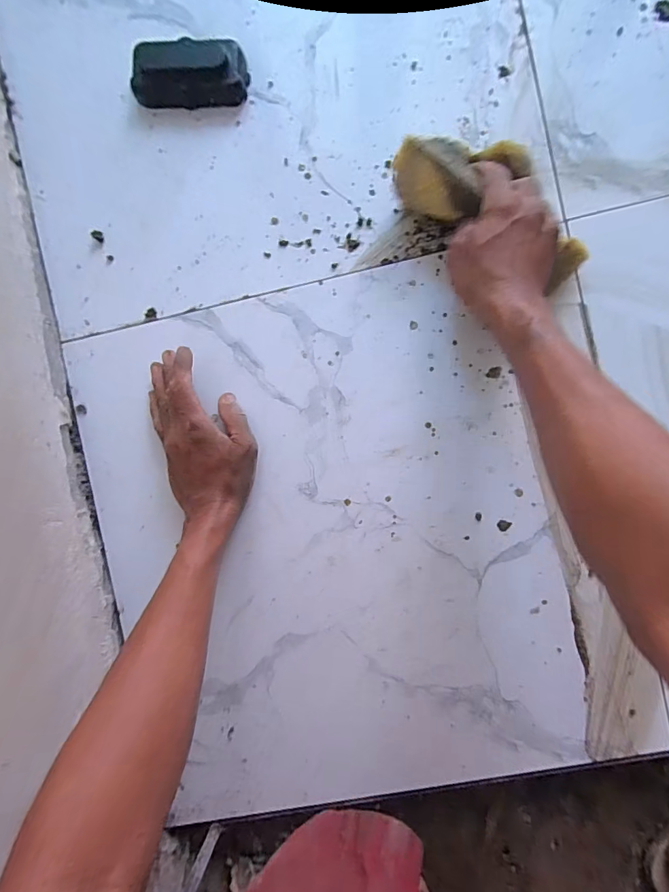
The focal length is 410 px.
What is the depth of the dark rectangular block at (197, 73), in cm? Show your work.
Edge pixels: (130, 76), (250, 76)
Actual span ≈ 11.2 cm
Span in pixels = 250 - 130 = 120 px
Distance from the camera = focal length · actual span / span in pixels = 410 · 11.2 / 120 = 38.3 cm
